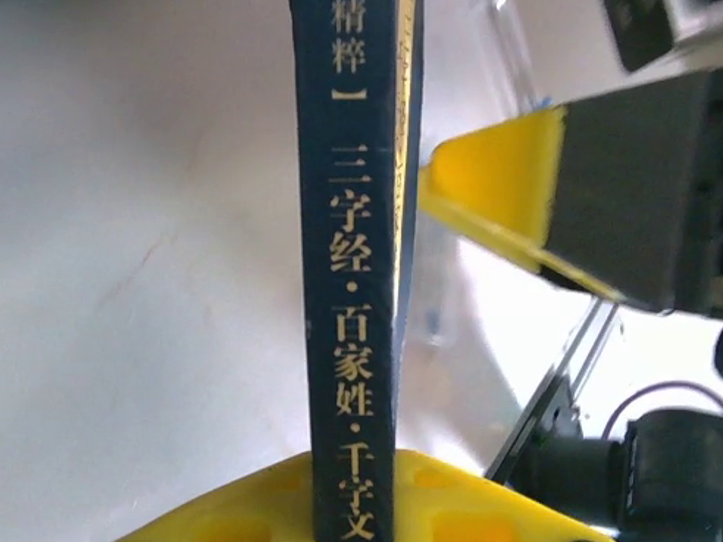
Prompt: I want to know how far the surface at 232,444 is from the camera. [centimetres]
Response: Around 23.5 cm.

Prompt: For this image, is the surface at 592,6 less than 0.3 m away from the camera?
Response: No.

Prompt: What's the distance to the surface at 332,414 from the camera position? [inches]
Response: Around 2.5 in.

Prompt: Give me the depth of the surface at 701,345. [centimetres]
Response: Around 66.1 cm.

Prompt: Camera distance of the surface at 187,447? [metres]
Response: Around 0.218 m.

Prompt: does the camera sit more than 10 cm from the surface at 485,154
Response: Yes.

